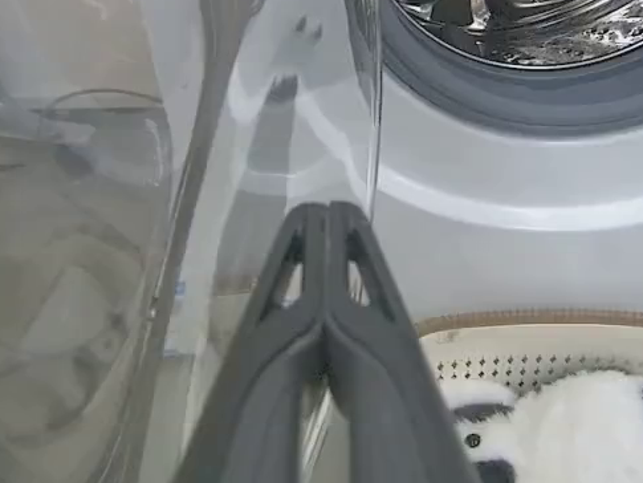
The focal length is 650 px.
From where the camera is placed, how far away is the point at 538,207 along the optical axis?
0.529 metres

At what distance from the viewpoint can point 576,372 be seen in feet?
1.914

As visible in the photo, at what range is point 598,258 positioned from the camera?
54.0cm

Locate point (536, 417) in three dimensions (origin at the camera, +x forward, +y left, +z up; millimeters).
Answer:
(540, -175, -143)

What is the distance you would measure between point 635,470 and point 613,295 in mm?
145

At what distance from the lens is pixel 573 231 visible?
0.525m

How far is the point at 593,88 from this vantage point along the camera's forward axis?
47.5 centimetres

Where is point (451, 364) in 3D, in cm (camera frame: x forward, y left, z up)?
(58.9, -11.5, -10.8)

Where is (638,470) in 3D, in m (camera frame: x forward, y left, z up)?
(0.496, -0.238, -0.172)

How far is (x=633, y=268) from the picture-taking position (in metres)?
0.544

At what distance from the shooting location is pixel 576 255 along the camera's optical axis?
54.0 centimetres

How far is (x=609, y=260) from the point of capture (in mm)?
541

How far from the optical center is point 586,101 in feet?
1.542
